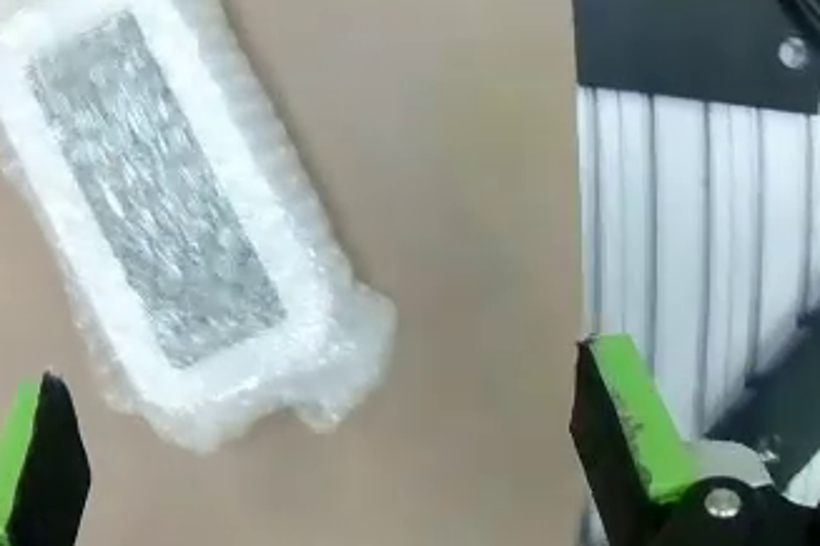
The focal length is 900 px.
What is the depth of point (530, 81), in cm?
31.3
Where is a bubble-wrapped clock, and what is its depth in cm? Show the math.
Position in the image: (169, 176)
Edges: (58, 254), (287, 135)
Size in pixels = sqrt((287 - 58)^2 + (254 - 135)^2) = 258 px
Physical size: about 8.1 cm
Depth = focal length * physical size / size in pixels = 900 * 8.1 / 258 = 28.3 cm
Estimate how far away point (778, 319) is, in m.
0.34
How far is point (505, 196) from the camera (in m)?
0.32
